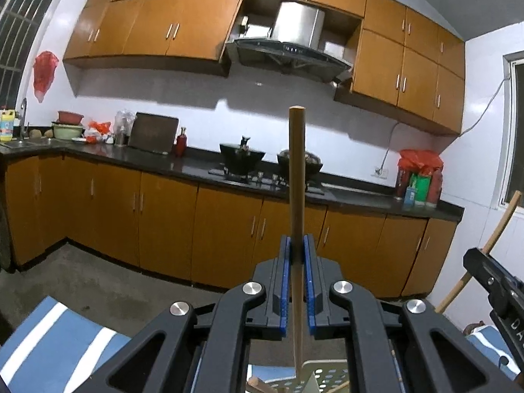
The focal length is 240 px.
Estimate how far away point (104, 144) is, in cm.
144.6
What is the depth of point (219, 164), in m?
1.69
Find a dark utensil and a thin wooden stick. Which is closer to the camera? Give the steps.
Dark utensil: at (241, 160), depth ≈ 145.6 cm
Thin wooden stick: at (296, 112), depth ≈ 9.4 cm
Comparison: 9.4 < 145.6
Closer: thin wooden stick
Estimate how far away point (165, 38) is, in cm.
123.5
